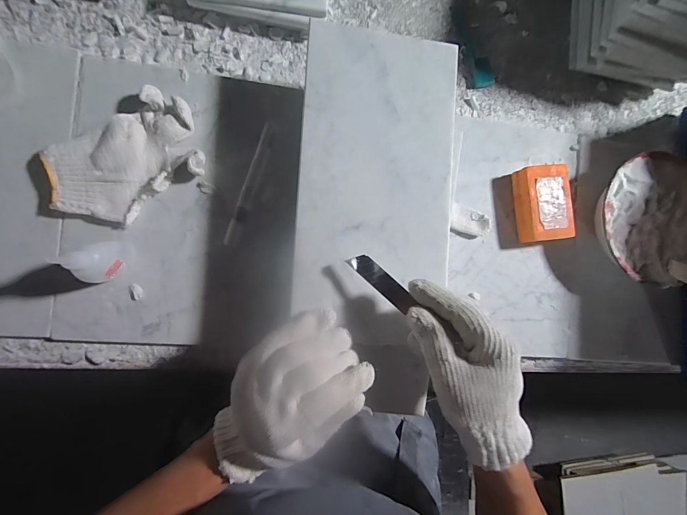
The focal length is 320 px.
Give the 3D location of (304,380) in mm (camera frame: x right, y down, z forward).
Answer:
(-31, 96, 247)

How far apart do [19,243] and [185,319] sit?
0.182 metres

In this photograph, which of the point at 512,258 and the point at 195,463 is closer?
the point at 195,463

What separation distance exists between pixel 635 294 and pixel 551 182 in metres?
0.209

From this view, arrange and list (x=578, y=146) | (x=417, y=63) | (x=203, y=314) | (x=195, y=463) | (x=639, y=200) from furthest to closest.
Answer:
(x=578, y=146) → (x=639, y=200) → (x=203, y=314) → (x=417, y=63) → (x=195, y=463)

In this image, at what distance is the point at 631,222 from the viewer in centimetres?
39.5

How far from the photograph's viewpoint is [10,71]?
328mm

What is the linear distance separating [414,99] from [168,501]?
0.419m

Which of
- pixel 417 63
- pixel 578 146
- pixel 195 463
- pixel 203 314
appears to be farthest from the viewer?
pixel 578 146

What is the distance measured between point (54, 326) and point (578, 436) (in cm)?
205.8

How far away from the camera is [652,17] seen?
1.164 feet

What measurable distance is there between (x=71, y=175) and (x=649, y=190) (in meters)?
0.651

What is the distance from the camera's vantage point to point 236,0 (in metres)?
0.346

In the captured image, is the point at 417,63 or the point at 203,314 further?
the point at 203,314

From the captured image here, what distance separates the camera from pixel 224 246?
1.150ft

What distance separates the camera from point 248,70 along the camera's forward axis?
37.9 centimetres

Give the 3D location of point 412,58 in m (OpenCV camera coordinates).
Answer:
(0.068, -0.198, 0.317)

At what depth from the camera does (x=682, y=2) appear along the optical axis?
33.6 centimetres

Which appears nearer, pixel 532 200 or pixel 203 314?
pixel 203 314

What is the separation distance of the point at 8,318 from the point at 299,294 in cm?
30.4

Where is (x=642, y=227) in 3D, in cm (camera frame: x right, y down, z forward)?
(36.9, -3.7, 39.3)

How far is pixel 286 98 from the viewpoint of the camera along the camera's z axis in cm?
36.6

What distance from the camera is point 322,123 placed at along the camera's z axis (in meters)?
0.298
